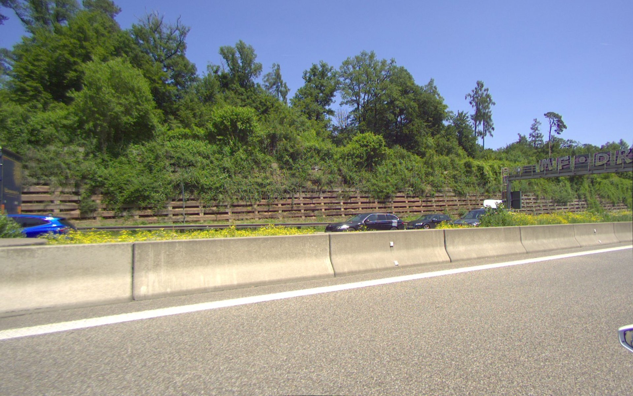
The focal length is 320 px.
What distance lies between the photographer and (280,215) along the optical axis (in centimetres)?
3043

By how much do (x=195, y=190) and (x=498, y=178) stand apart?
131 ft

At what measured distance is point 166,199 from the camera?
2614 centimetres

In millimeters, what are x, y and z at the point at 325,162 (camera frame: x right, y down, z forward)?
(762, -3943, 34998)

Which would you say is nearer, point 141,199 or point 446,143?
point 141,199

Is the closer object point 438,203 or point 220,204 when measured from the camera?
point 220,204

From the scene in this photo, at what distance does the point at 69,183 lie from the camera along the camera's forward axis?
23181 millimetres

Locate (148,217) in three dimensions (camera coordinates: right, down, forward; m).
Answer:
(-13.25, 1.31, 25.20)

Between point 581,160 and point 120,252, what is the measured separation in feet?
158

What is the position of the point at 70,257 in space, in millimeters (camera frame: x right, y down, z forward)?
(-3462, 766, 4516)

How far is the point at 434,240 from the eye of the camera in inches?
323

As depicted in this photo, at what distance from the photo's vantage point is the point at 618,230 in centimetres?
1415

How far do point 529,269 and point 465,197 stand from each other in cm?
4116

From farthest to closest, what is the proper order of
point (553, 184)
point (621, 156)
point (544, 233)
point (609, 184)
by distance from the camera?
point (609, 184)
point (553, 184)
point (621, 156)
point (544, 233)

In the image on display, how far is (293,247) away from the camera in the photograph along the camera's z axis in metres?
6.28

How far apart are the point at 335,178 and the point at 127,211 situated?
19634mm

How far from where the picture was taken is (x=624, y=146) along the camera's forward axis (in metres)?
35.2

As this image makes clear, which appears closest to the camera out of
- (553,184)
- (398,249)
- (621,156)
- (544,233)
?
(398,249)

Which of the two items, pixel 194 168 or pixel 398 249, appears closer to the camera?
pixel 398 249

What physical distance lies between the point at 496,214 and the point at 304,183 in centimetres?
2207

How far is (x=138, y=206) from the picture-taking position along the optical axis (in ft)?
83.2

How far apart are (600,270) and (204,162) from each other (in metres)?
27.2

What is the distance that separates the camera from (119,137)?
86.7 feet
